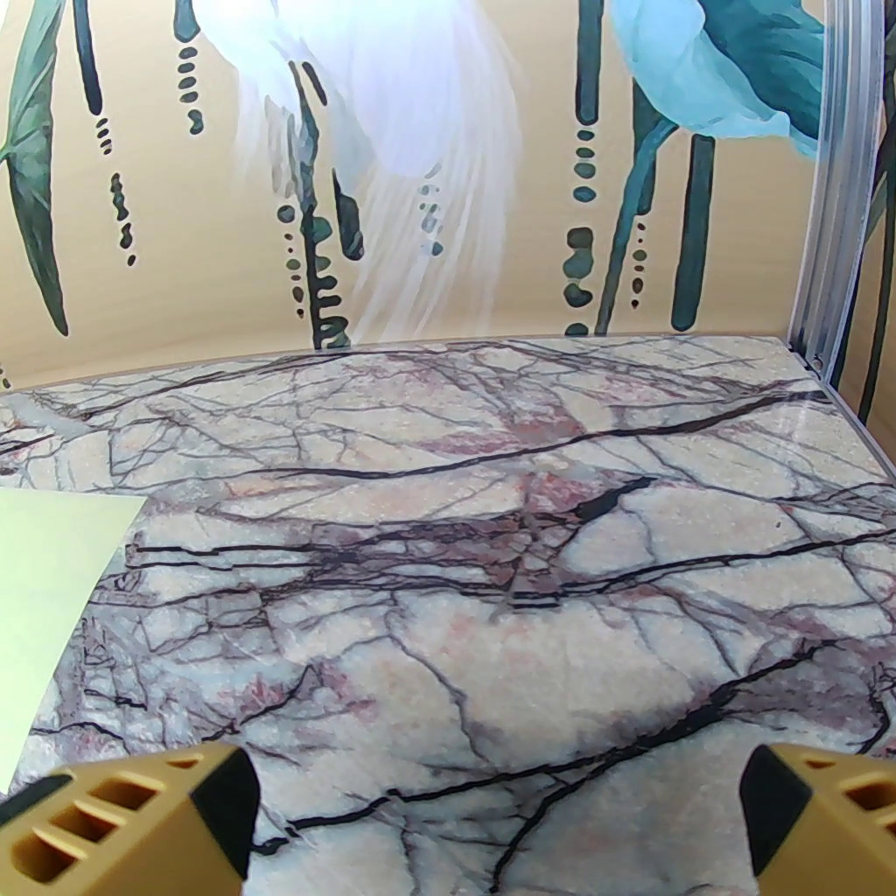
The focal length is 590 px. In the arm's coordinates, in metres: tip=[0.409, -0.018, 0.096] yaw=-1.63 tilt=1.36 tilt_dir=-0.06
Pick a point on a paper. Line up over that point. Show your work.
Paper: pixel (59, 539)
Where the gripper would land: (519, 852)
Gap right in the image ≈ -0.263 m
Gap up in the image ≈ 0.132 m
Image right, in the arm's axes = (cos(yaw), sin(yaw)) = (cos(-1.63), sin(-1.63)) = (-0.059, -0.998)
Image up, in the arm's axes = (-sin(yaw), cos(yaw)) = (0.998, -0.059)
Move = gap right × image right + gap up × image up = -0.263 × (-0.059, -0.998) + 0.132 × (0.998, -0.059) = (0.147, 0.255) m
New position = tip + move = (0.409, -0.018) + (0.147, 0.255) = (0.556, 0.237) m
Distance to move = √(0.147² + 0.255²) = 0.294 m
Already lined up (within 0.02 m)? 0.294 ≥ 0.02, so no
